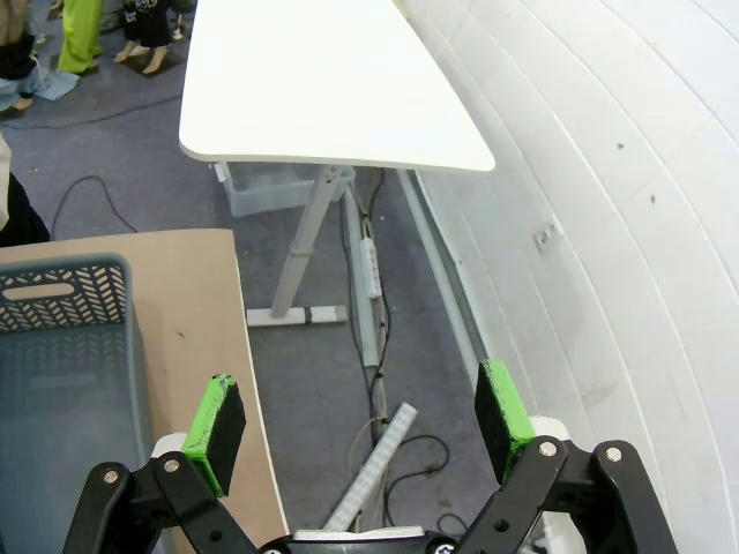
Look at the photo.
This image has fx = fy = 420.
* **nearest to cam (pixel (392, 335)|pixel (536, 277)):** pixel (536, 277)
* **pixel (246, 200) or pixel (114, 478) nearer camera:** pixel (114, 478)
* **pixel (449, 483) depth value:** 1.35 meters
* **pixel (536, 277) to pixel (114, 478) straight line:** 1.41 meters
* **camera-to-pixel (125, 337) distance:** 0.40 meters
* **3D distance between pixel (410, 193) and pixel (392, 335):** 0.73 meters
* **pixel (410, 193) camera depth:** 1.95 meters
